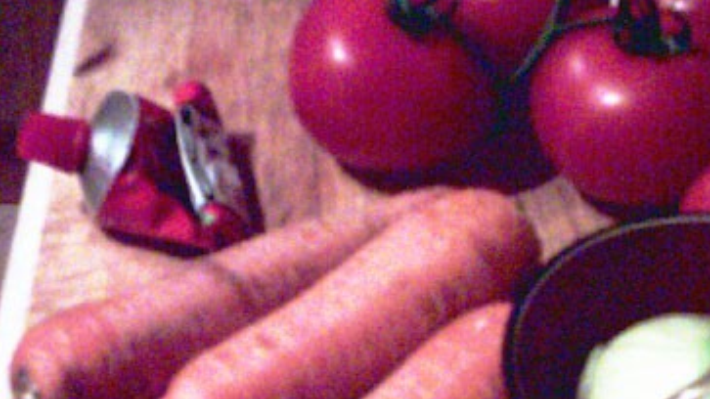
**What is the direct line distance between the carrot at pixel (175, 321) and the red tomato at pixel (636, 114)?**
6.3 in

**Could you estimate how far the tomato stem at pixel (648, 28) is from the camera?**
19.3 in

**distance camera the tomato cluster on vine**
20.2 in

